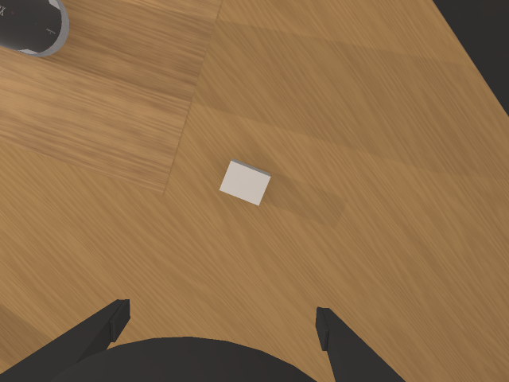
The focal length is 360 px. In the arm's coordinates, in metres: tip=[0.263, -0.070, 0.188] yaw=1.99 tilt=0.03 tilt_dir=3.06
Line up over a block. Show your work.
Block: at (245, 181)
Going straight down, the gripper lands at: (240, 196)
Offset right in the picture ≈ 0.004 m
Offset up in the picture ≈ 0.016 m
Picture right, in the arm's axes = (cos(yaw), sin(yaw)) = (cos(1.99), sin(1.99)) = (-0.407, 0.913)
Picture up, in the arm's axes = (-sin(yaw), cos(yaw)) = (-0.913, -0.407)
Move = offset right · picture right + offset up · picture up = 0.004 · (-0.407, 0.913) + 0.016 · (-0.913, -0.407) = (-0.016, -0.003) m
Goal = tip + move = (0.263, -0.070) + (-0.016, -0.003) = (0.247, -0.073) m
Distance to move = √((-0.016)² + (-0.003)²) = 0.016 m
Already lined up (within 0.02 m)? 0.016 < 0.02, so yes
